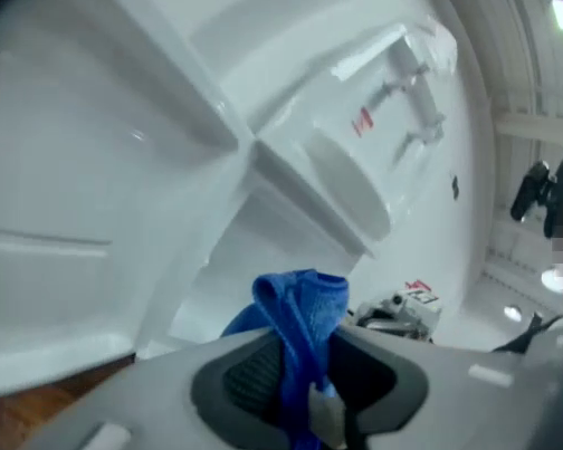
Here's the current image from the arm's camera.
depth check: the point at (412,249) vs the point at (164,264), which is farther
point at (412,249)
how far apart the point at (159,219) and the point at (421,238)
Use mm. Digits only.
1173
farther from camera: the point at (159,219) or the point at (208,97)?
point at (159,219)
Which one's nearer, the point at (421,238) or the point at (156,201)?
point at (156,201)
